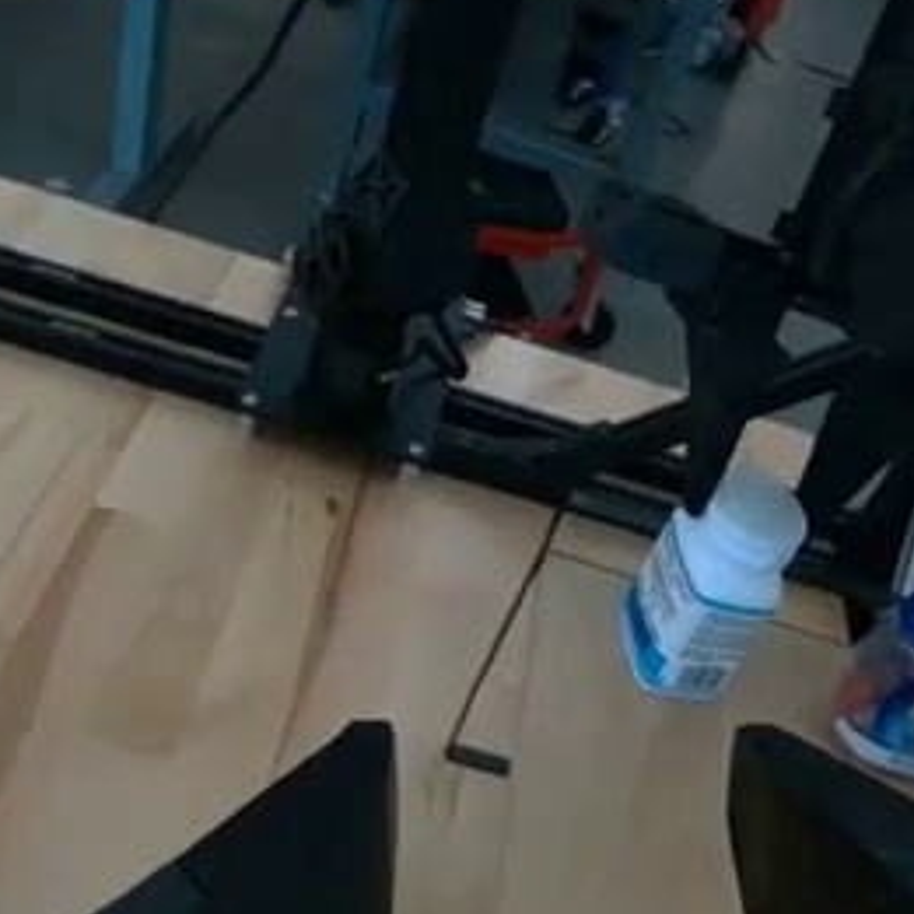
Operator: How much does the small white bottle located at (702,597) measure along its longest side (inches)? Roughly is fine. Number only.
Robot: 4
Operator: How much jaw opening does the small white bottle located at (702,597) require (inches)? Roughly is fine. Number only.
Robot: 2
